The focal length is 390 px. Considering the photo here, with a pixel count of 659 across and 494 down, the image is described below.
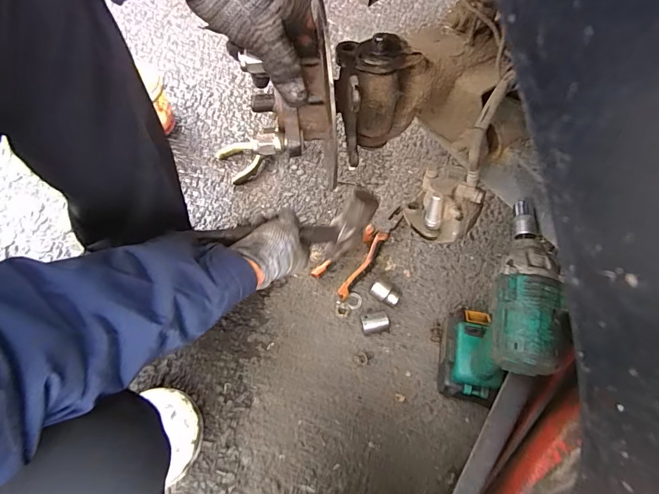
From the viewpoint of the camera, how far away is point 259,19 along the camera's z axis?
0.940 ft

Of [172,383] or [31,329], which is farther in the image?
[172,383]

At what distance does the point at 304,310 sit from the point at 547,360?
360mm

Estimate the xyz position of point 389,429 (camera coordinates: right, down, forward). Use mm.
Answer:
(81, 246, 519)

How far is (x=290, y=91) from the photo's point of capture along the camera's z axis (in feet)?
1.06

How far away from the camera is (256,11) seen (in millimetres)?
287

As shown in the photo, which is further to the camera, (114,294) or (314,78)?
(314,78)

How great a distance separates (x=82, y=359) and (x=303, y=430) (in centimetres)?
33.0

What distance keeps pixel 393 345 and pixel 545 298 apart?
0.27 m

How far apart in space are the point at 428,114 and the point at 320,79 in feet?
0.53

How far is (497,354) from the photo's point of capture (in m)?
0.34

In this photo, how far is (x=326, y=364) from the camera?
561 millimetres

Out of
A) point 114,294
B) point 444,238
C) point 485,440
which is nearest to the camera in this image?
point 114,294

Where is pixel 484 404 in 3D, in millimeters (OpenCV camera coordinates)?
(211, 215, 524)

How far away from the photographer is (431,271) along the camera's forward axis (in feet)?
2.06

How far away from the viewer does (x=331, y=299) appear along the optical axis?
0.61 metres

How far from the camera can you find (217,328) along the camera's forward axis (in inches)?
23.37

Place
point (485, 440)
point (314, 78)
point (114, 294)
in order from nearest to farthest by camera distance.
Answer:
point (114, 294) → point (314, 78) → point (485, 440)

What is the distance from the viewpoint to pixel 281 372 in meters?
0.56

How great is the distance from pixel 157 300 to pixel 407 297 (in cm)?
38.9

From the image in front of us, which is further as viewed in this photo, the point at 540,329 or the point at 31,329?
the point at 540,329

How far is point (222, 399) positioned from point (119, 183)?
32.0 cm

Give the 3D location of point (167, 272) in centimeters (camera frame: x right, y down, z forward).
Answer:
(-14.6, 2.3, 34.7)
